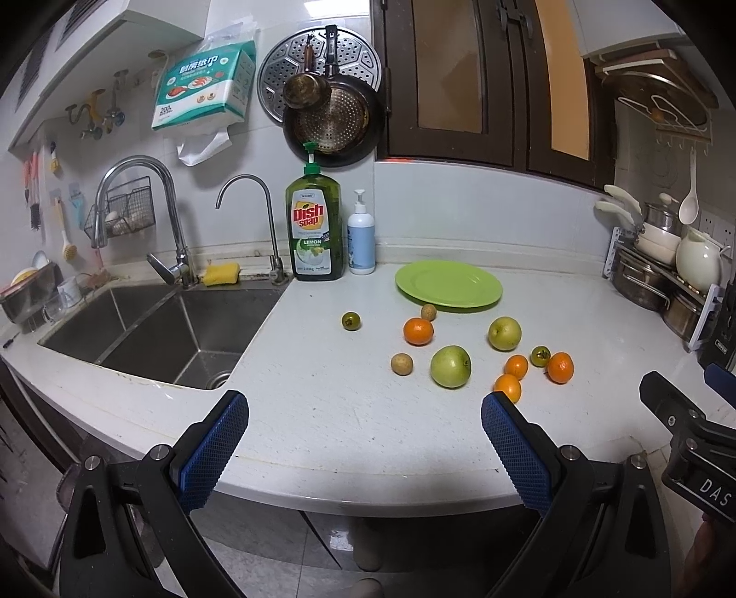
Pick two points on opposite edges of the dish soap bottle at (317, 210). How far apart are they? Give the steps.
Actual span: about 10.9 cm
Edge pixels: (286, 212), (340, 209)
Span in the image = sqrt((340 - 286)^2 + (212 - 209)^2) = 54 px
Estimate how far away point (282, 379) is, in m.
0.34
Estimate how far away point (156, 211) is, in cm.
65.2
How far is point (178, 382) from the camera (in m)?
0.61
